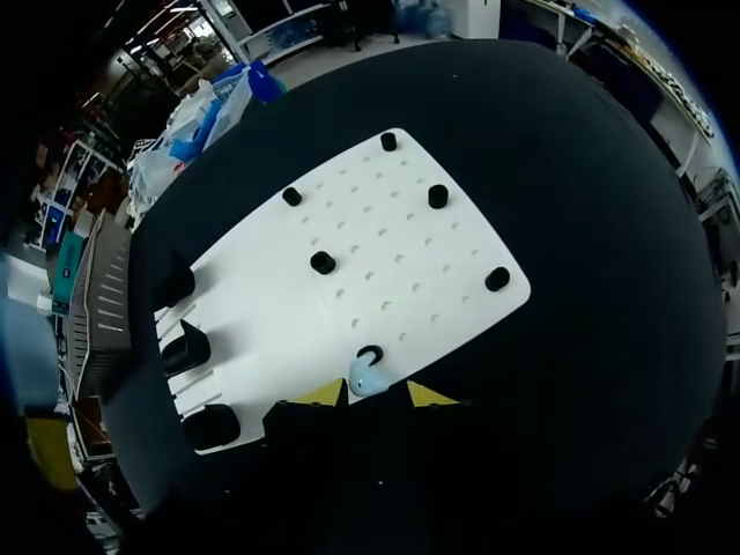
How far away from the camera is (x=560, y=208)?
5.22 inches

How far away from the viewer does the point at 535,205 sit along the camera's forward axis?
0.449 ft

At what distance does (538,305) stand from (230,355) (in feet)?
0.686

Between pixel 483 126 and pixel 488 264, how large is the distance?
130 millimetres

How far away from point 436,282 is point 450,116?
0.507 ft

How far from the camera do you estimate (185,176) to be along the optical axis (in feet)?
0.767

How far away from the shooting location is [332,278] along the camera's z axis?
145mm

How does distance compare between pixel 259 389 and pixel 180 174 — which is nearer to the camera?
pixel 259 389

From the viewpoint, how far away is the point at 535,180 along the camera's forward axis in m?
0.140

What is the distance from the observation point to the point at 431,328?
12.9 centimetres

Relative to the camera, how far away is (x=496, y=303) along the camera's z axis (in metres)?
0.124

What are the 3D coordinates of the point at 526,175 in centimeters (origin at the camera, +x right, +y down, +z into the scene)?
(11.3, -8.6, 14.2)

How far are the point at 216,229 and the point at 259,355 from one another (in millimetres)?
131

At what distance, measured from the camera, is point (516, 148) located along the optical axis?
0.148m

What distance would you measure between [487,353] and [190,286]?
22.4cm

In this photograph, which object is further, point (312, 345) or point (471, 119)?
point (471, 119)

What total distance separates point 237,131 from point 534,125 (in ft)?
1.099

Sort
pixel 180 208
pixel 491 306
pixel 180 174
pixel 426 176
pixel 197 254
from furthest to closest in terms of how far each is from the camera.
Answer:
pixel 180 174 > pixel 180 208 > pixel 197 254 > pixel 426 176 > pixel 491 306

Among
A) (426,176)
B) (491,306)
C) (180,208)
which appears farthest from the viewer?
(180,208)

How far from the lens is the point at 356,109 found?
187 millimetres

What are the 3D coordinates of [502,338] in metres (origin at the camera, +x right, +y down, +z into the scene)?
(0.074, 0.028, 0.127)

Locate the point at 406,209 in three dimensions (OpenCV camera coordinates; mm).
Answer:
(19, -50, 145)
